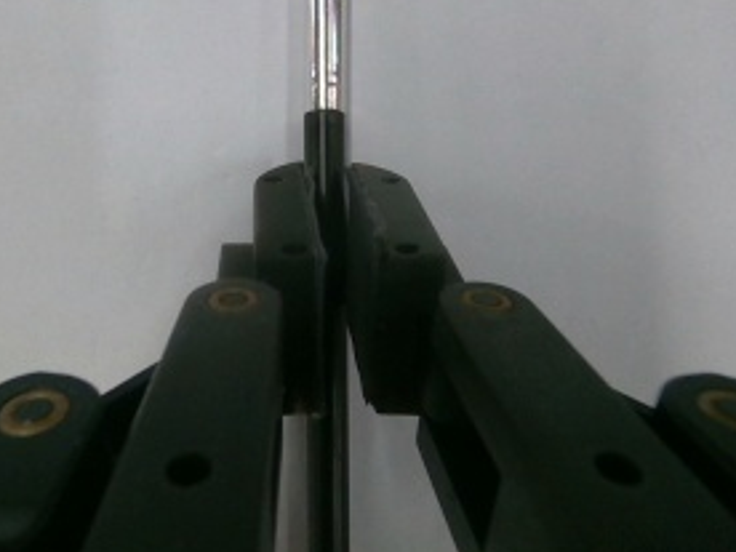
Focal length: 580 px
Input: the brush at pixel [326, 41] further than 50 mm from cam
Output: yes
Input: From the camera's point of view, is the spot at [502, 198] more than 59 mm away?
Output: yes
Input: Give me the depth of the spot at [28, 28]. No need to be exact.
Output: approximately 103 mm
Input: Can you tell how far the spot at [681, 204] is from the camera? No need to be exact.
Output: approximately 118 mm
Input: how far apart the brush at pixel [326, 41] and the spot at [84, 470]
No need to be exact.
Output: approximately 86 mm
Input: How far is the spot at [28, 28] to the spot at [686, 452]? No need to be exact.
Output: approximately 125 mm
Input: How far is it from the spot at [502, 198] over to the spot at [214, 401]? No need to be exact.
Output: approximately 74 mm
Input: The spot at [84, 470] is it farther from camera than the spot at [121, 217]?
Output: no
